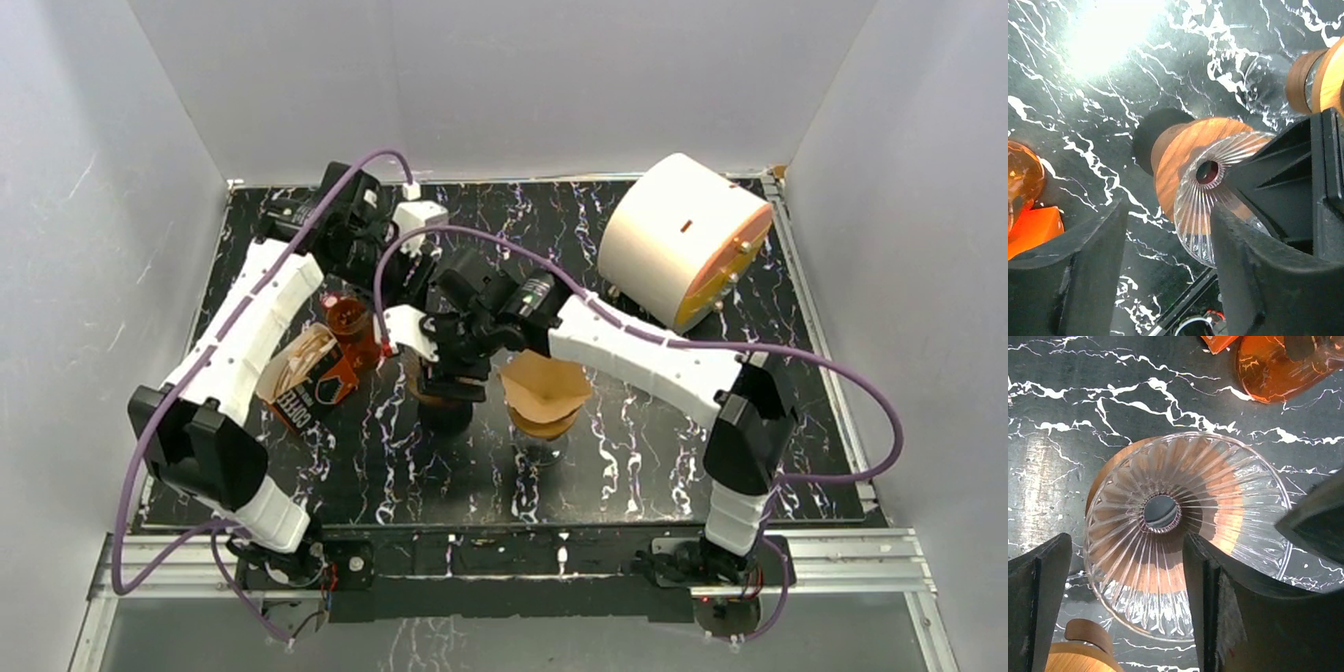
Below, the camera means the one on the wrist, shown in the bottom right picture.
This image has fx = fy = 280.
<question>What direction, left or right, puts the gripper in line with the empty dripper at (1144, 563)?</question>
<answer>Right.</answer>
